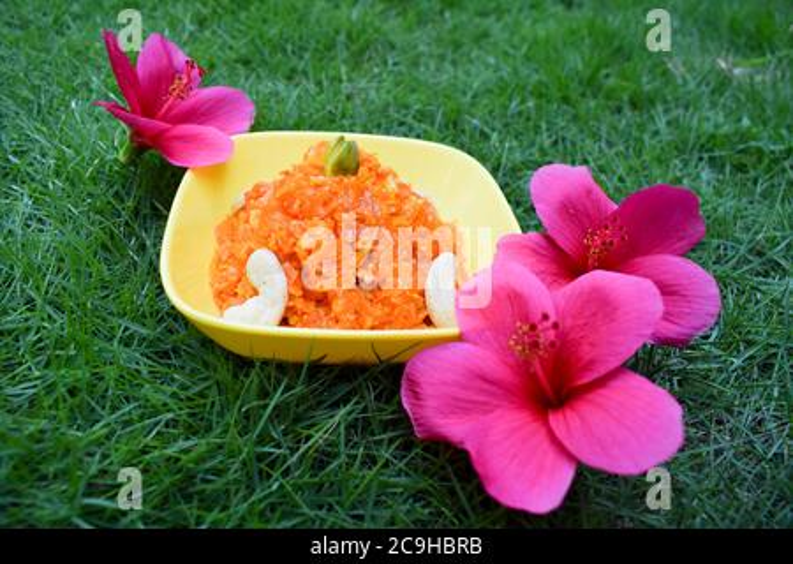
Relative to the camera, the yellow ceramic bowl at (266, 161) sits at a depth of 49.3 centimetres.
End to end, the yellow ceramic bowl at (266, 161) spans about 13.4 centimetres.
The distance of the yellow ceramic bowl at (266, 161) from the pink hibiscus flower at (547, 386) is about 16.6 centimetres.
